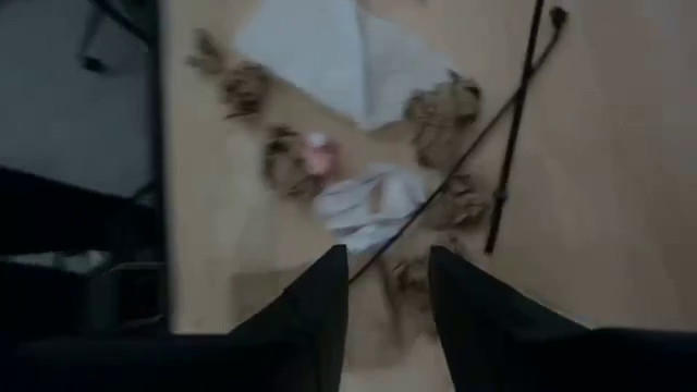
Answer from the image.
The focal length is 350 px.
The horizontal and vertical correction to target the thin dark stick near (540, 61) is 0.109 m right and 0.058 m up.
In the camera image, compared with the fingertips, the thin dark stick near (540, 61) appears higher.
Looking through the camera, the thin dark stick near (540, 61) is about 0.222 m away.
